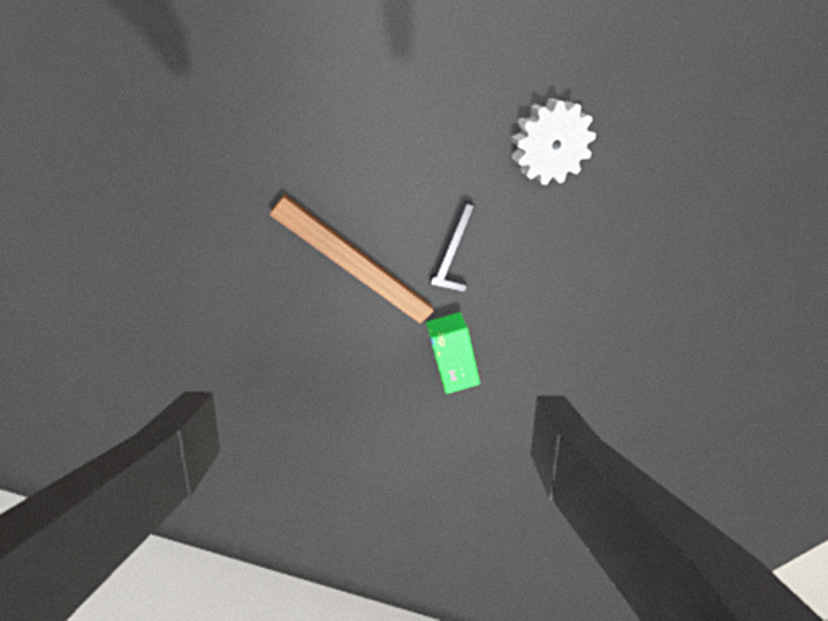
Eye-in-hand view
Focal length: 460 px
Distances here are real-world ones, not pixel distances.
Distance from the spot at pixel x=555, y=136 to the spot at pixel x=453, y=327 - 6 in
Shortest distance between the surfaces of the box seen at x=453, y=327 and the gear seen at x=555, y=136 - 4 in
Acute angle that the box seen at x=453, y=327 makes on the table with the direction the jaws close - 75°
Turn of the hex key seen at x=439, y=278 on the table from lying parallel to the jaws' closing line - 72°
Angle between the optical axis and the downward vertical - 33°
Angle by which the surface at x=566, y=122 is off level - 0°
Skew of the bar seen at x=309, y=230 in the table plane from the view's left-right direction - 43°
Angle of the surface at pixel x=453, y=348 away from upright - 90°
